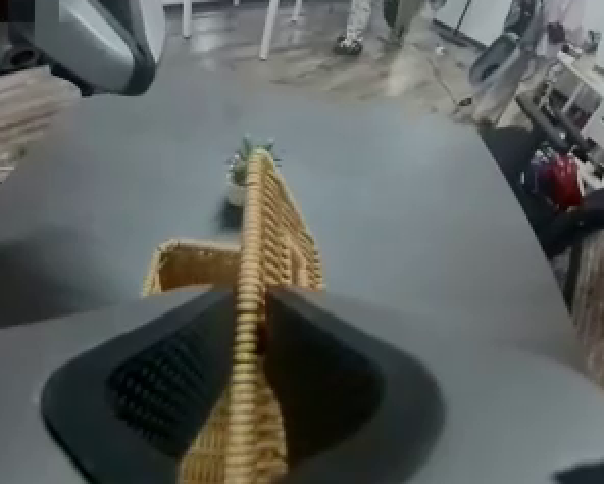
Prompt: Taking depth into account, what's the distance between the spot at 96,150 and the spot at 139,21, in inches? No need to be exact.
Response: 13 in

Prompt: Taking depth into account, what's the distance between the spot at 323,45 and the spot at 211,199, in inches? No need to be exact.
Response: 112 in

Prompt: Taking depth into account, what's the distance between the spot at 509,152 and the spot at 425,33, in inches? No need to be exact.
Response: 145 in

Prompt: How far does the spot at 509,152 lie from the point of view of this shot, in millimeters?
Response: 1235 mm

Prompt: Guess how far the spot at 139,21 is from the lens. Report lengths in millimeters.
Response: 114 mm

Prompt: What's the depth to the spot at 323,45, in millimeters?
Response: 2544 mm

